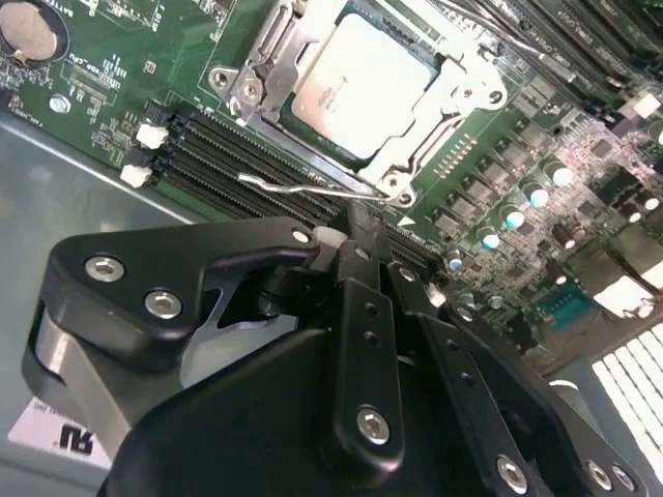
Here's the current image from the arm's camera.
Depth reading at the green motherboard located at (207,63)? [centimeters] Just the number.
16.2
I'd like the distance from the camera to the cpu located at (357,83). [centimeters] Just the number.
15.7
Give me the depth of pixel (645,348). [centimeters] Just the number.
18.4
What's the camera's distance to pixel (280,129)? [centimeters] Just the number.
17.2
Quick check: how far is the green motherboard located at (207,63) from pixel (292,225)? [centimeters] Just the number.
9.0
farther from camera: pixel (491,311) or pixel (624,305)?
pixel (491,311)
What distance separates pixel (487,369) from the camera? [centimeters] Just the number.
10.2
